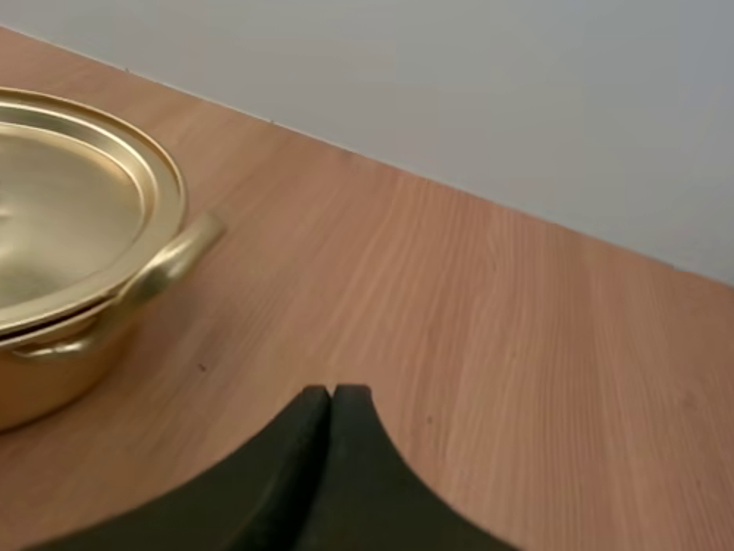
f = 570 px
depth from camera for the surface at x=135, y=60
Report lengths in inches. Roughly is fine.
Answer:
About 20 in from the camera.
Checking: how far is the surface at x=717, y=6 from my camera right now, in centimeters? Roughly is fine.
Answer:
Approximately 35 cm.
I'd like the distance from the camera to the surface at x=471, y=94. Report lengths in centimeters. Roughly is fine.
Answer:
Roughly 43 cm from the viewpoint.
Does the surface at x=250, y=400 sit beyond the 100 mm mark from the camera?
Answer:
yes
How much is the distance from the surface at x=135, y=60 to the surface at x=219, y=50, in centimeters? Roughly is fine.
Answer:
Roughly 8 cm in a straight line.
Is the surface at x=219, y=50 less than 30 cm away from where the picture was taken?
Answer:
no
